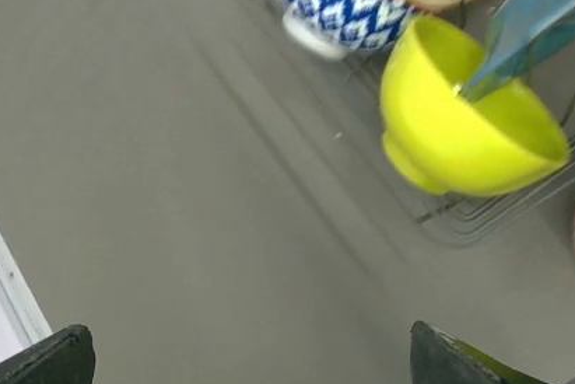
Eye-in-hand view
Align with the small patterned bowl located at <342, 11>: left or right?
Right.
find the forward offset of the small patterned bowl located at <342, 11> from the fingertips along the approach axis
21 centimetres.
